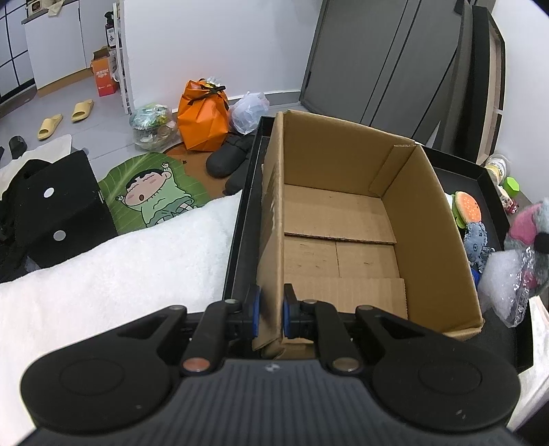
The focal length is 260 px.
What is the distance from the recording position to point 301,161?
0.25m

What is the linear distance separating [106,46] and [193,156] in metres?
1.09

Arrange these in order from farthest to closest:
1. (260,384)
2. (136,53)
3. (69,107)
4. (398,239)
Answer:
(69,107), (136,53), (398,239), (260,384)

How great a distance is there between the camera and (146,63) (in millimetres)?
767

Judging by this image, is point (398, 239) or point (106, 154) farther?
point (106, 154)

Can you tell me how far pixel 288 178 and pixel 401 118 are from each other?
0.89 m

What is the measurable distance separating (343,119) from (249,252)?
1.16 meters

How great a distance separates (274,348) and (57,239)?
0.65m

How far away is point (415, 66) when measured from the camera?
2.320 ft

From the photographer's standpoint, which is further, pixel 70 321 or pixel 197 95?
pixel 197 95

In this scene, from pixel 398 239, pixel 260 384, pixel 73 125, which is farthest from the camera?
pixel 73 125

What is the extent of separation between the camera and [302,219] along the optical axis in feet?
0.80

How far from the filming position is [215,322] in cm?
8.3

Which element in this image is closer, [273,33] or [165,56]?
[165,56]

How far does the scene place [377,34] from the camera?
2.494ft

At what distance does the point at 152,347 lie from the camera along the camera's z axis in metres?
0.06

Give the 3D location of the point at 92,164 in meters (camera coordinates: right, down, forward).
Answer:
(-0.765, -0.275, 0.872)

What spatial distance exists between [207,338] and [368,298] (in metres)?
0.17

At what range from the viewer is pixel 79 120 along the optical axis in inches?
40.21

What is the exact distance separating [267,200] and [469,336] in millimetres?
180

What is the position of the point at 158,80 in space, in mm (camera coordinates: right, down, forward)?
(-472, -620, 855)

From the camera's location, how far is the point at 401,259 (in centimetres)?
23.1

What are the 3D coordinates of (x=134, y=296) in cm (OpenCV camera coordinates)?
(-12.1, 5.9, 19.8)
